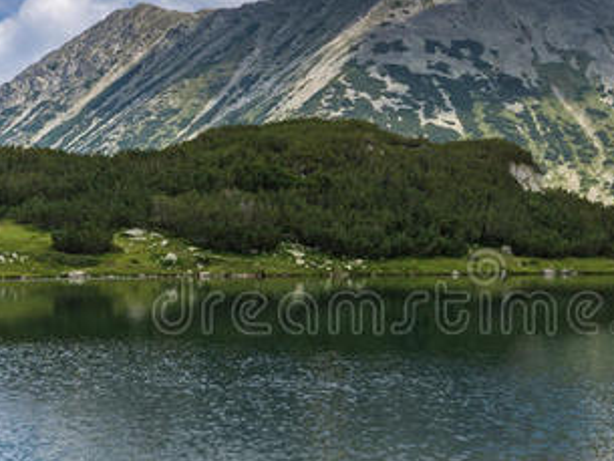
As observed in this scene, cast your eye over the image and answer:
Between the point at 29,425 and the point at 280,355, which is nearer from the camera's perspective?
the point at 29,425

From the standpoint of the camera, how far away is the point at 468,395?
157 ft

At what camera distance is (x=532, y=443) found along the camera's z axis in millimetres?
35956

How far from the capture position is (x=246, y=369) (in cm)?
5845

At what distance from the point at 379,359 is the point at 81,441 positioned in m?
28.4

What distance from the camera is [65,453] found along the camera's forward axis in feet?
119

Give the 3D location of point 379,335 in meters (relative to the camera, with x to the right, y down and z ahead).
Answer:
(6.80, 9.84, 76.31)

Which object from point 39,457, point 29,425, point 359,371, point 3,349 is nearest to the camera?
point 39,457

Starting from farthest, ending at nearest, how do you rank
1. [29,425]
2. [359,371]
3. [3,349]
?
1. [3,349]
2. [359,371]
3. [29,425]

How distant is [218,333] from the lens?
78765 millimetres

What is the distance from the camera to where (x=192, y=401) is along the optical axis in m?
47.2

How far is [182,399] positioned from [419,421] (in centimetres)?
1461

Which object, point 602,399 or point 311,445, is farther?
point 602,399

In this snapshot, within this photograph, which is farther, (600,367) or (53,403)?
(600,367)

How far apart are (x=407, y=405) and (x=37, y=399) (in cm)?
2138

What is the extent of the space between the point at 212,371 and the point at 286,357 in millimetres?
7740

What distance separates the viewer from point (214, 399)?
1879 inches

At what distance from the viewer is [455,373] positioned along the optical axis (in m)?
55.6

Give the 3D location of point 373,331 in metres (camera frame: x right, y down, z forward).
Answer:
(6.47, 9.81, 79.18)

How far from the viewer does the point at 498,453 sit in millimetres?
34299

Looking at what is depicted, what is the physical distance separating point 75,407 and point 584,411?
2786cm

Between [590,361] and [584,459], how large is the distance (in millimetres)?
28882

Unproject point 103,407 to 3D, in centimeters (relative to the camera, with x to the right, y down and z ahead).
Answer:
(-1111, 982, 4608)
